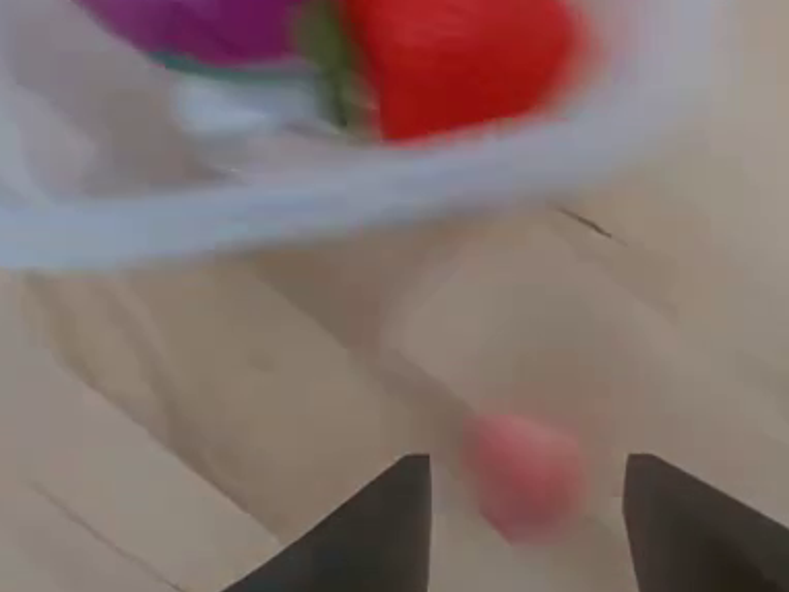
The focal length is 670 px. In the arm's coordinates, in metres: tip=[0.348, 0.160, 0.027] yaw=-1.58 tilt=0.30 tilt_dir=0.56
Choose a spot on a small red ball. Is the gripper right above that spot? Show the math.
Small red ball: pixel (523, 456)
Going straight down, the gripper lands at: (549, 425)
Gap right in the image: about -0.005 m
Gap up in the image: about -0.007 m
Image right, in the arm's axes = (cos(yaw), sin(yaw)) = (cos(-1.58), sin(-1.58)) = (-0.009, -1.000)
Image up, in the arm's axes = (-sin(yaw), cos(yaw)) = (1.000, -0.009)
Move = gap right * image right + gap up * image up = -0.005 * (-0.009, -1.000) + (-0.007) * (1.000, -0.009) = (-0.007, 0.005) m
Goal = tip + move = (0.348, 0.160) + (-0.007, 0.005) = (0.341, 0.165) m
Length of the move = sqrt((-0.007)^2 + 0.005^2) = 0.009 m
Lined up (within 0.02 m)? 0.009 < 0.02, so yes
